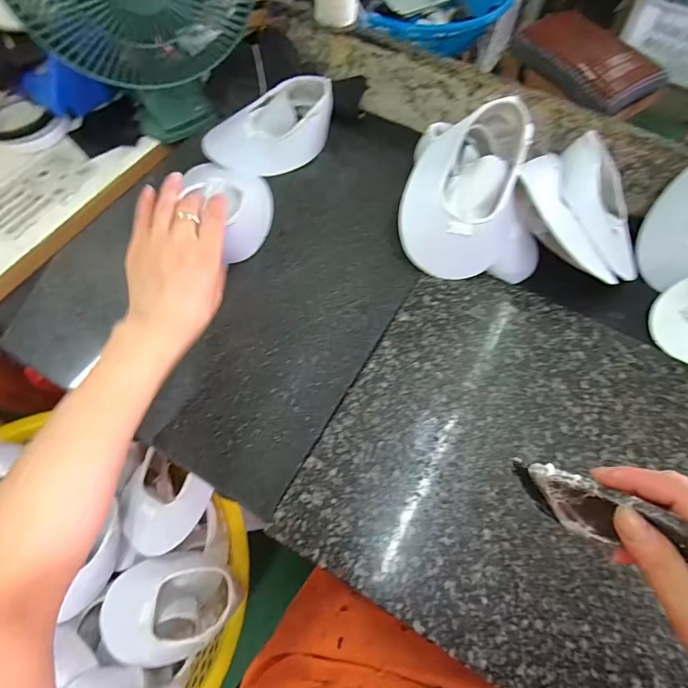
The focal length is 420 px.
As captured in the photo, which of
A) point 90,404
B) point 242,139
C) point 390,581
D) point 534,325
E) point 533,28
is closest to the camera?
point 90,404

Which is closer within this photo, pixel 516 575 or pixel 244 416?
pixel 516 575

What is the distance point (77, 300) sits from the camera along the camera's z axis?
0.45 m

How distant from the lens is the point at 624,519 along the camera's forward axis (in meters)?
0.23

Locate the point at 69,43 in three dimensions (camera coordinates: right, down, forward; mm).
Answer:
(-263, -288, 404)

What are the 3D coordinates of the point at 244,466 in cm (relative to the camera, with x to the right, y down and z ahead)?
(-8.8, 10.8, 37.3)

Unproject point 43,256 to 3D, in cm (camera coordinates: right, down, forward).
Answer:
(-34.7, -10.1, 48.6)

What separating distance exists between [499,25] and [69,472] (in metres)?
1.59

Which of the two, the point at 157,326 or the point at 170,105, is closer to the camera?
the point at 157,326

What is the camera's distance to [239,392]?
40.6 centimetres

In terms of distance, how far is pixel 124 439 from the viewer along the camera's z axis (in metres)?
0.32

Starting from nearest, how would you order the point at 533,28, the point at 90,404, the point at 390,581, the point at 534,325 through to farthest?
1. the point at 90,404
2. the point at 390,581
3. the point at 534,325
4. the point at 533,28

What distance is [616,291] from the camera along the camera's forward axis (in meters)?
0.48

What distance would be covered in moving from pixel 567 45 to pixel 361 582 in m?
1.17

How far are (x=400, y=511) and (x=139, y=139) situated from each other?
57.2cm

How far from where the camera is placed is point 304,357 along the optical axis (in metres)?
0.42

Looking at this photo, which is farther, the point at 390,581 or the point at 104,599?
the point at 104,599

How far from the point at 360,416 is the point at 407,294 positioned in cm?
14.7

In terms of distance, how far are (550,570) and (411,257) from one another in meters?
0.32

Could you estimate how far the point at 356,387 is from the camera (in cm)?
41.0

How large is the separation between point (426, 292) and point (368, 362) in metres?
0.11

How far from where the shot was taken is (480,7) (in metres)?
1.14

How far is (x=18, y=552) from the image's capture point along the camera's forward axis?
0.26 meters
